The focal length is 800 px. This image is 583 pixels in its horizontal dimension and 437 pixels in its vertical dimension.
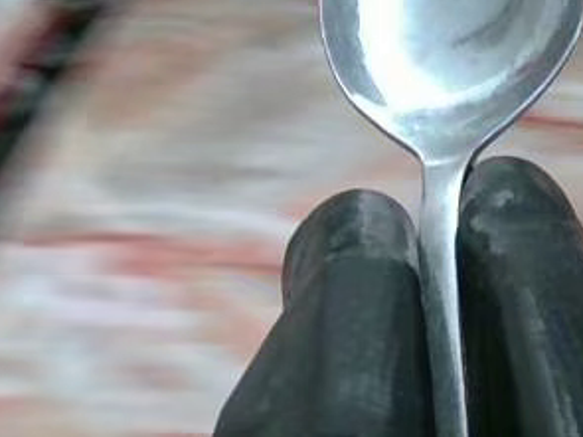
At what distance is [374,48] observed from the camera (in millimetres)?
119

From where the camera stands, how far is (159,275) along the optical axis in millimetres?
313

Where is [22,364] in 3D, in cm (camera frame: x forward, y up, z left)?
(28.0, -5.0, 9.1)

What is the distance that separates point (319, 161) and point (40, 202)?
13.0 centimetres

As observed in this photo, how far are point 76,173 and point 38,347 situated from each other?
14.3 centimetres

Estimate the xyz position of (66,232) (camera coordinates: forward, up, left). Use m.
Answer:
(0.359, -0.007, 0.096)

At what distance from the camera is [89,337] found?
0.286 meters

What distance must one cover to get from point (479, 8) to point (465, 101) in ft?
0.045

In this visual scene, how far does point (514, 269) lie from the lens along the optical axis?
72mm

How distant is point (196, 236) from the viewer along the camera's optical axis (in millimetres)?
336

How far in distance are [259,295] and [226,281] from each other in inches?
0.70

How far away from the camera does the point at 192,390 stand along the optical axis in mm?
252

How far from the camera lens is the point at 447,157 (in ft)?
0.347

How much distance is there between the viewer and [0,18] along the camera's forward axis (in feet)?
2.994

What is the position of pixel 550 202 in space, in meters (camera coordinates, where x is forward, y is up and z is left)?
(0.086, 0.002, -0.029)

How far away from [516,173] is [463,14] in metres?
0.031

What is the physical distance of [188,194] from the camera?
37.0cm

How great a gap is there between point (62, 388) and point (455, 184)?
198 mm
